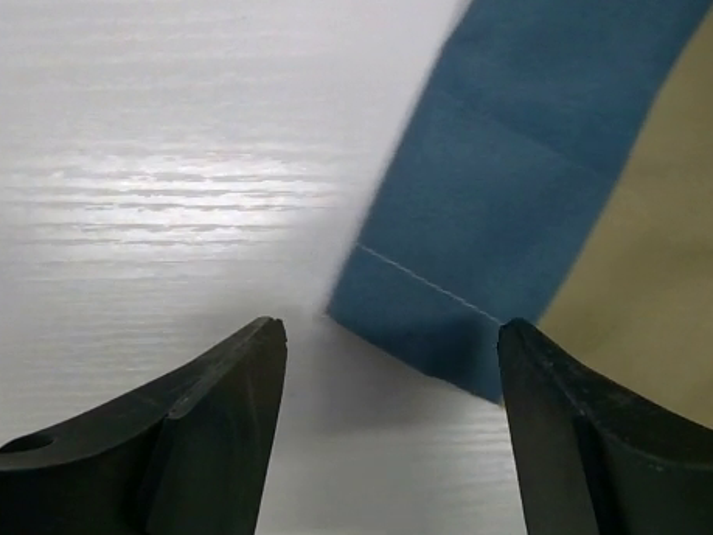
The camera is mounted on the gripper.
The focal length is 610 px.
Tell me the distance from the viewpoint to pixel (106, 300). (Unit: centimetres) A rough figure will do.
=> 17
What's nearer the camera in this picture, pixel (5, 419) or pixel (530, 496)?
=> pixel (530, 496)
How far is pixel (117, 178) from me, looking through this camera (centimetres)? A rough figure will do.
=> 17
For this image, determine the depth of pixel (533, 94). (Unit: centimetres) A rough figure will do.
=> 17
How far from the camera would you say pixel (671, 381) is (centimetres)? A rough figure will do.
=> 17
